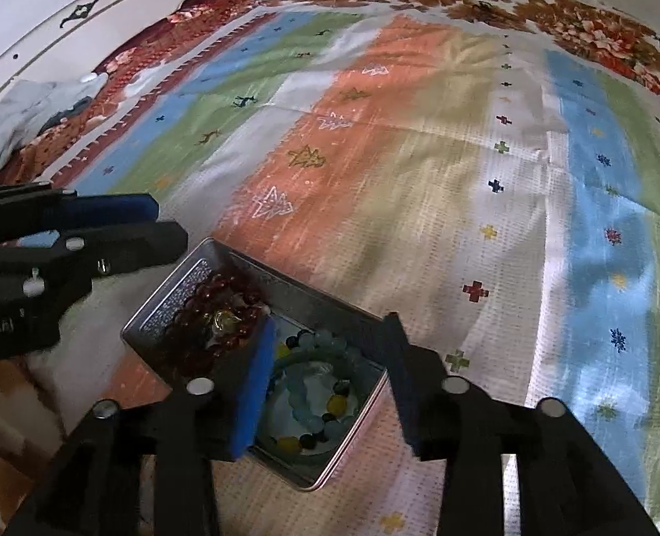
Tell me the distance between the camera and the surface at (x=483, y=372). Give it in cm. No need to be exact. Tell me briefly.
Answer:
Somewhere near 19 centimetres.
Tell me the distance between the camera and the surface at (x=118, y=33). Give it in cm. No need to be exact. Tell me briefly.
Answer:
Somewhere near 65 centimetres.
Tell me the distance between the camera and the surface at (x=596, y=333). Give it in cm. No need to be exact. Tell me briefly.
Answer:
Somewhere near 19 centimetres.
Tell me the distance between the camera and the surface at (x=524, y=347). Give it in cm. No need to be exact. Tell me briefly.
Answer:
Somewhere near 20 centimetres.
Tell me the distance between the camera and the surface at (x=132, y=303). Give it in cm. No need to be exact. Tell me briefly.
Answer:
Somewhere near 25 centimetres.
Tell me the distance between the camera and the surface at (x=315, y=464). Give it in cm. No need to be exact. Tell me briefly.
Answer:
Somewhere near 18 centimetres.
